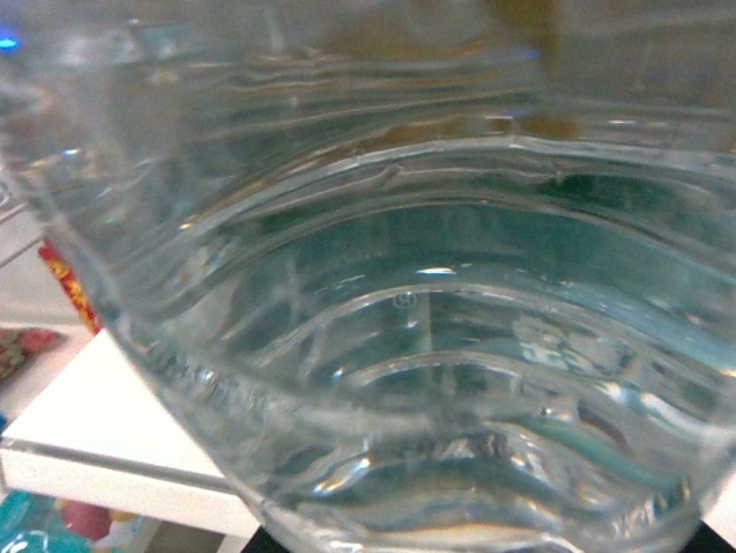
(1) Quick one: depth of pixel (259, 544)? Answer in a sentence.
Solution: The depth at pixel (259, 544) is 2.7 inches.
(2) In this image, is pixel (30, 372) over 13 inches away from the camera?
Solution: yes
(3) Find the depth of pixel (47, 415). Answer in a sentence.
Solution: The photo places pixel (47, 415) at a depth of 14.1 inches.
